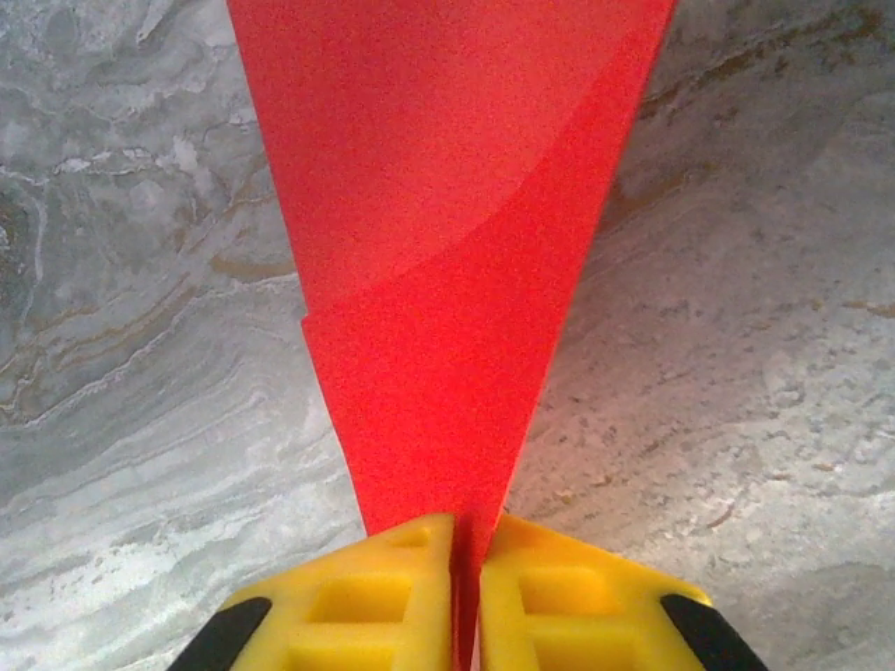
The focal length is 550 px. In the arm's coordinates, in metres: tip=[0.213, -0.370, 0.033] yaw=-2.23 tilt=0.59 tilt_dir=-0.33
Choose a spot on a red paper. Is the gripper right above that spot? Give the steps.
Red paper: at (445, 136)
Where the gripper would land: (478, 523)
Gap right in the picture ≈ -0.005 m
Gap up in the picture ≈ 0.078 m
Picture right, in the arm's axes = (cos(yaw), sin(yaw)) = (cos(-2.23), sin(-2.23)) = (-0.612, -0.790)
Picture up, in the arm's axes = (-sin(yaw), cos(yaw)) = (0.790, -0.612)
Move = gap right · picture right + gap up · picture up = -0.005 · (-0.612, -0.790) + 0.078 · (0.790, -0.612) = (0.065, -0.044) m
Target = tip + move = (0.213, -0.370) + (0.065, -0.044) = (0.278, -0.414) m
Length of the move = √(0.065² + (-0.044)²) = 0.078 m
Lined up (within 0.02 m)? 0.078 ≥ 0.02, so no
